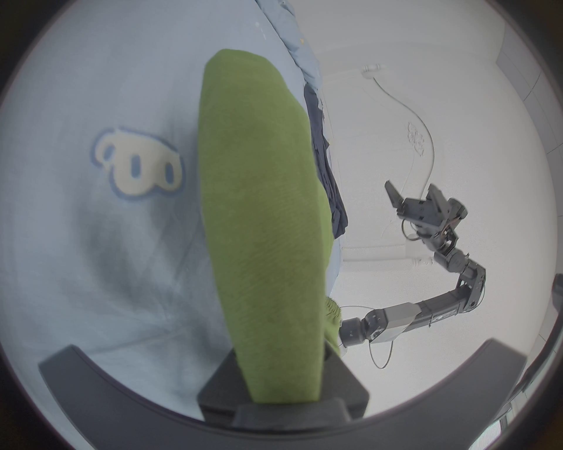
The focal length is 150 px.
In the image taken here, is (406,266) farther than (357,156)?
No

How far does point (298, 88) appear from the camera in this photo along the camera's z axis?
1.260ft

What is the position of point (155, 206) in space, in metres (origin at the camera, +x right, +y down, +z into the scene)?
(-0.067, -0.010, 0.067)

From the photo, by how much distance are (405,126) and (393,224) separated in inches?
24.10

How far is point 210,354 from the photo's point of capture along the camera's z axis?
3.23 inches

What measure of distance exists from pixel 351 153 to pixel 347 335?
906 millimetres

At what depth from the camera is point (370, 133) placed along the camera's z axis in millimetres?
757

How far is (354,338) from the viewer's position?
13.58 inches

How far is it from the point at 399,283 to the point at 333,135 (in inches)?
38.04

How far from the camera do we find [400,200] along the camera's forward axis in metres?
0.26

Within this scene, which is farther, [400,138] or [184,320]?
[400,138]

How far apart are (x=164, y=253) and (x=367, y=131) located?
1088 mm

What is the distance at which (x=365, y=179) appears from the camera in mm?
782

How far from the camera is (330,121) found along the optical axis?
86.9 centimetres

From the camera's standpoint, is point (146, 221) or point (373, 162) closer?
point (146, 221)

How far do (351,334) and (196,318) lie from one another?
45.0 cm

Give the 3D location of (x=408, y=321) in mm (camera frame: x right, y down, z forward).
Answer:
(329, 250, 278)

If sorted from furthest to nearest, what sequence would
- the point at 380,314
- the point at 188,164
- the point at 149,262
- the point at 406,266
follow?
the point at 406,266 > the point at 380,314 > the point at 188,164 > the point at 149,262

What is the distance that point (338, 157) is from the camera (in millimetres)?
848

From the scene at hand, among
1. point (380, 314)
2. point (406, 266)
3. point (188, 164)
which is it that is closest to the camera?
point (188, 164)

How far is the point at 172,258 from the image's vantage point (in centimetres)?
7.4

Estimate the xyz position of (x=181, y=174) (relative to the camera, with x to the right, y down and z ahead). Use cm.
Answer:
(-6.2, -3.1, 8.1)

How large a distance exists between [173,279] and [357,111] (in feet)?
3.91
